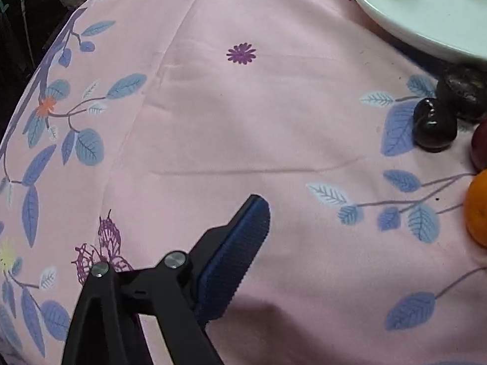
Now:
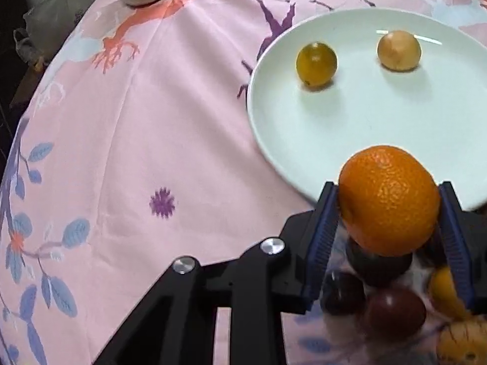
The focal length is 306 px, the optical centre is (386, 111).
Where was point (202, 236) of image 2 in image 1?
[286, 78]
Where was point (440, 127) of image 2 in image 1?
out of view
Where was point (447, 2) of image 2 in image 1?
out of view
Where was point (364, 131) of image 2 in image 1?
[444, 17]
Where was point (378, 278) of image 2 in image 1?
[473, 108]
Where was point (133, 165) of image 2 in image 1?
[211, 28]
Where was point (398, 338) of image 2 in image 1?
out of view
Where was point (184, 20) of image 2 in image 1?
out of view
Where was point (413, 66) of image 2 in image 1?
out of view
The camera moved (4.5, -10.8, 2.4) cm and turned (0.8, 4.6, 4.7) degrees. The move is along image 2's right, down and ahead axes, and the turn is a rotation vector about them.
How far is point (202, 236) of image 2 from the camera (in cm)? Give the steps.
Match in image 1: (286, 78)
Lens distortion: too large to triangulate
Depth by eye ≈ 18.3 cm
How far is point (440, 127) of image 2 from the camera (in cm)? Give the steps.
Match in image 1: out of view, so can't triangulate
Depth by eye ≈ 27.8 cm
